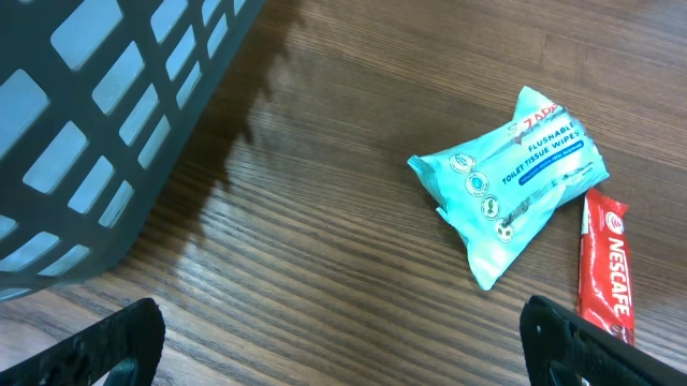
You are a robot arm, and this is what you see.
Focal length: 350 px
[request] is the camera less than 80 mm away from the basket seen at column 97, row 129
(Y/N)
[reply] N
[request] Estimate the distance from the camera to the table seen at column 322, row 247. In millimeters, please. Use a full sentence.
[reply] From where the picture was taken, the table seen at column 322, row 247 is about 208 mm away.
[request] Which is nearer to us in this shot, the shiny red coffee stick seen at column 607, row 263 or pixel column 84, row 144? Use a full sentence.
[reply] Depth-wise, of the shiny red coffee stick seen at column 607, row 263 and pixel column 84, row 144, the nearer is pixel column 84, row 144.
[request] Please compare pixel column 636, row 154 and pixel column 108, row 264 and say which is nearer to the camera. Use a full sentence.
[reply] Measured from the camera, the closer of pixel column 636, row 154 and pixel column 108, row 264 is pixel column 108, row 264.
